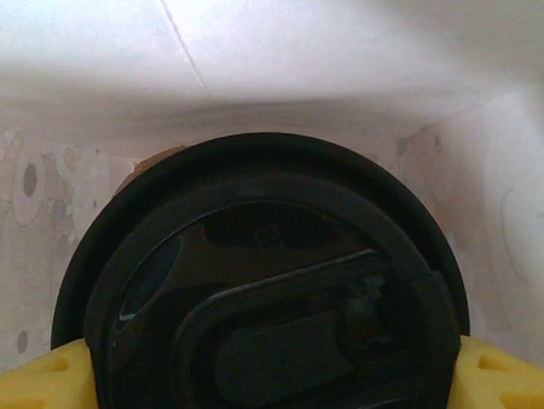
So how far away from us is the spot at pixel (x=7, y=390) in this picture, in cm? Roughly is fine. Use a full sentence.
In this image, the depth of the spot at pixel (x=7, y=390) is roughly 7 cm.
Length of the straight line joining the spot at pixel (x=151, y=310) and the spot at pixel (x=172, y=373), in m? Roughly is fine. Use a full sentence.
The distance of the spot at pixel (x=151, y=310) from the spot at pixel (x=172, y=373) is about 0.01 m.
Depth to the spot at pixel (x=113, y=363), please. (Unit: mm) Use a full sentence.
The distance between the lens and the spot at pixel (x=113, y=363) is 84 mm.
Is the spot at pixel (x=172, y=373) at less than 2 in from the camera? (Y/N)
N
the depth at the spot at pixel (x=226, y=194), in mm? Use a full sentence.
The distance between the lens and the spot at pixel (x=226, y=194) is 84 mm.
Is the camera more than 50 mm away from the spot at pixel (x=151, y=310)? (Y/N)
Y
